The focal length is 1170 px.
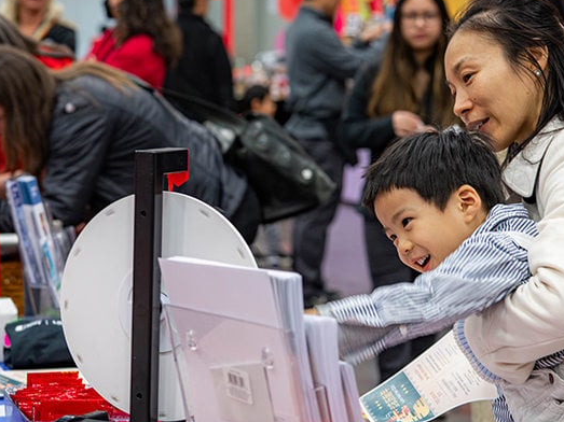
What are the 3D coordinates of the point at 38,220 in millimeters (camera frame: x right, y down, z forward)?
(-524, 20, 2484)

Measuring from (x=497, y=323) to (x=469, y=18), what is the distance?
1.65 feet

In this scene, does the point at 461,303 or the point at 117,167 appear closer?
the point at 461,303

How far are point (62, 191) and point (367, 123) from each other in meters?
1.34

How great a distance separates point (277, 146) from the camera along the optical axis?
3665 mm

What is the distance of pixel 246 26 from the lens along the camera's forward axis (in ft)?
50.0

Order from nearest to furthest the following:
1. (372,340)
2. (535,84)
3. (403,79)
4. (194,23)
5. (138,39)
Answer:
(372,340) < (535,84) < (403,79) < (138,39) < (194,23)

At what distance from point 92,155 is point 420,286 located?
1.82m

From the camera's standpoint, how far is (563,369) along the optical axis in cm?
150

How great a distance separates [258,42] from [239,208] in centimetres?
1182

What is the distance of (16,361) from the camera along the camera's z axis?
2.29 metres

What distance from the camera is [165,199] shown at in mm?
1524

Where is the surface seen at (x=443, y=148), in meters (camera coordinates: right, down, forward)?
(0.21, -0.08, 1.52)

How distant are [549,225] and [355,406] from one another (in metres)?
0.39

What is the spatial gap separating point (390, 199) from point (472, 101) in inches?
9.3

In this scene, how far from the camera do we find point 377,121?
394 centimetres

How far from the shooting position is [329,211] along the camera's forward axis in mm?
5919

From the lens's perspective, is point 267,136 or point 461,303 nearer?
point 461,303

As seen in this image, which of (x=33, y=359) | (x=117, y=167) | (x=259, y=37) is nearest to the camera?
(x=33, y=359)

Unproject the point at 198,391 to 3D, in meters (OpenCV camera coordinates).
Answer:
(-0.10, 0.21, 1.33)

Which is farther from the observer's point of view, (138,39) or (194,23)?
(194,23)

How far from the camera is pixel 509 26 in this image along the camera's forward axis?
1.65 meters

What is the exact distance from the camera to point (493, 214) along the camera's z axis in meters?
1.49
